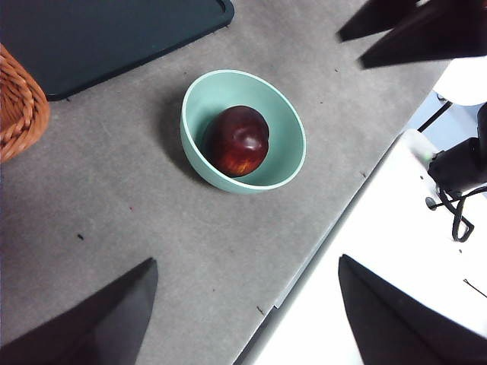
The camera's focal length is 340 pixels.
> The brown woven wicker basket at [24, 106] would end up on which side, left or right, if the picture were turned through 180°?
right
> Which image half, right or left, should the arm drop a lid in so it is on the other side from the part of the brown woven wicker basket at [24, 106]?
right
